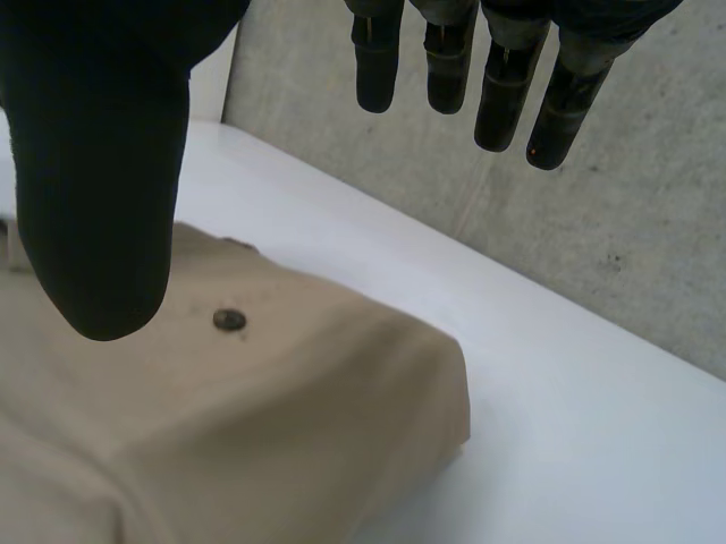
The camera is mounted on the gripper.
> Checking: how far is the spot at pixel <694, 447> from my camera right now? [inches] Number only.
14.4
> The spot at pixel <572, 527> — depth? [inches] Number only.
9.8
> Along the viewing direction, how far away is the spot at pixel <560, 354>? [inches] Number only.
17.5
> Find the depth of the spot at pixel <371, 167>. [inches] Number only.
30.0
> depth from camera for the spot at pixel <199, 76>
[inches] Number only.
34.8
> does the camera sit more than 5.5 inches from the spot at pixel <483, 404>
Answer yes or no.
Yes.
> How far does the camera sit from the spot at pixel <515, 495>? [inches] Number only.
10.1
